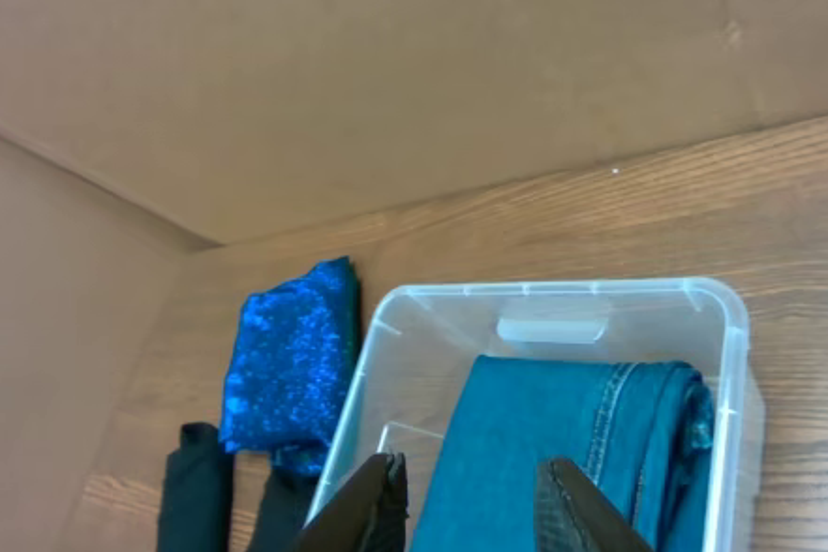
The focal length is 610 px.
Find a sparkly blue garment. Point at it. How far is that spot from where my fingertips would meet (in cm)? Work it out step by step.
Where the fingertips would meet: at (466, 487), depth ≈ 9.5 cm
Sparkly blue garment: at (299, 320), depth ≈ 67.4 cm
Forward = object depth - fingertip depth = 67.4 - 9.5 = 57.9 cm
Right of the fingertips ≈ -18.6 cm
Down from the fingertips ≈ 2.7 cm
Distance = √(forward² + right² + down²) = √(57.9² + (-18.6)² + 2.7²) = 60.9 cm
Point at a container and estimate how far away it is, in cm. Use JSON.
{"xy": [654, 320], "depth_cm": 36.7}
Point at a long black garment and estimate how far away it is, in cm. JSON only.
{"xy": [196, 509], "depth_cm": 66.8}
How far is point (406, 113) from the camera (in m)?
0.61
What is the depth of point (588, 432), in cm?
38.8
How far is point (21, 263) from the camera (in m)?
0.86
